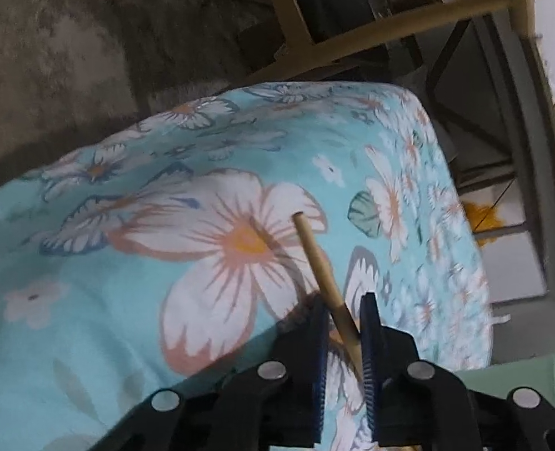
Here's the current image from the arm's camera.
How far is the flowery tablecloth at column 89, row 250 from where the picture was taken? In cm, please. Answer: 7.6 cm.
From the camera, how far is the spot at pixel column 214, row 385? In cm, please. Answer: 7.7 cm.
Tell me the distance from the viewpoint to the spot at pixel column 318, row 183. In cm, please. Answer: 13.9 cm.
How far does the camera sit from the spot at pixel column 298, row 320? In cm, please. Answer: 10.4 cm.
